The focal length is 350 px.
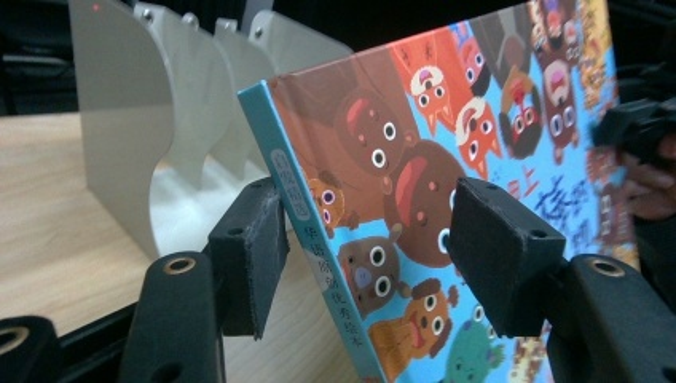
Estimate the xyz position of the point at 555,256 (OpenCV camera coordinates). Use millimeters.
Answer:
(45, 13, 71)

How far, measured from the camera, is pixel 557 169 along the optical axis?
0.633 ft

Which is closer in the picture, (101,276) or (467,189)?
(467,189)

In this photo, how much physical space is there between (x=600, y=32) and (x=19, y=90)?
6.216ft

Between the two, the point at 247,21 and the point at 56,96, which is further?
the point at 247,21

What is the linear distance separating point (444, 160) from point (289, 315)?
17.8 centimetres

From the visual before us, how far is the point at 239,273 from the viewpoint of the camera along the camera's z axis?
0.07 metres

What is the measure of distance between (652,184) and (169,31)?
1.265ft

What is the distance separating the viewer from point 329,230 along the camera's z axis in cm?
9.4

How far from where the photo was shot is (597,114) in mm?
221

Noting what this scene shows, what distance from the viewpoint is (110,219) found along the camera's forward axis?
0.28 metres

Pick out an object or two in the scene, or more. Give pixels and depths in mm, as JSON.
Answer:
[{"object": "dividers", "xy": [126, 102], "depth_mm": 213}]

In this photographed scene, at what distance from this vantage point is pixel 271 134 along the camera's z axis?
0.09 m

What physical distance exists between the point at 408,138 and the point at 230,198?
278mm

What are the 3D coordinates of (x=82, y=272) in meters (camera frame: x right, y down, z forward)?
(-0.178, 0.056, 0.239)

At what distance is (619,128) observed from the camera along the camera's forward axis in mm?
206

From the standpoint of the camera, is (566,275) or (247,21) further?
(247,21)

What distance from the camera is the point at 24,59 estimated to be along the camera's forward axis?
1465 mm
